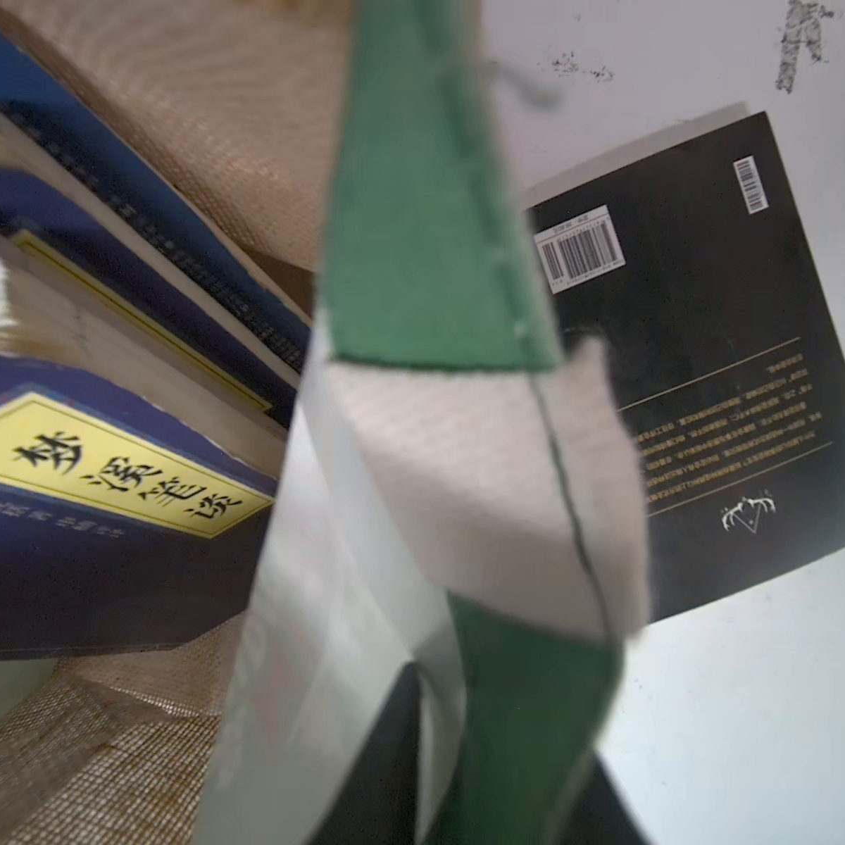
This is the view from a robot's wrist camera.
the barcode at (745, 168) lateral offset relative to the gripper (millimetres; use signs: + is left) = -132
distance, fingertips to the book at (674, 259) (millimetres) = 212
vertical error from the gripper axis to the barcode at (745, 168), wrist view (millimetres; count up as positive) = +86
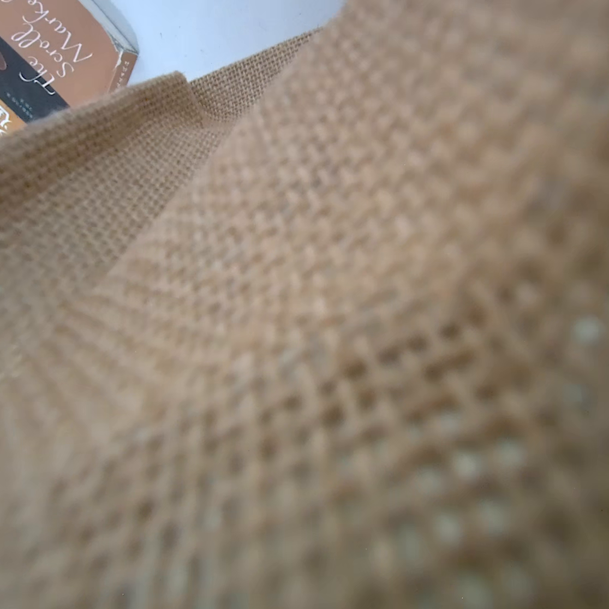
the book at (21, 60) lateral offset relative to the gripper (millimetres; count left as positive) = +235
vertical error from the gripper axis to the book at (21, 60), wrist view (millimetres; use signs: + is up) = +130
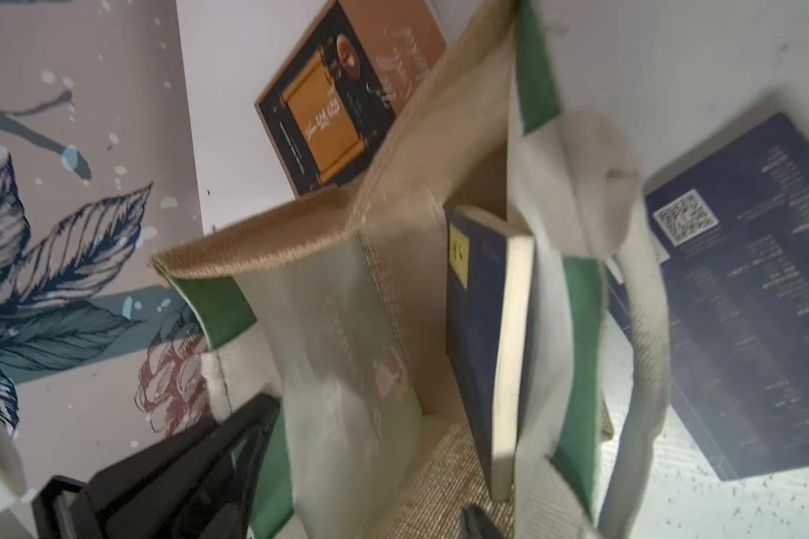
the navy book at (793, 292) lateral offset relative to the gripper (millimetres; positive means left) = -263
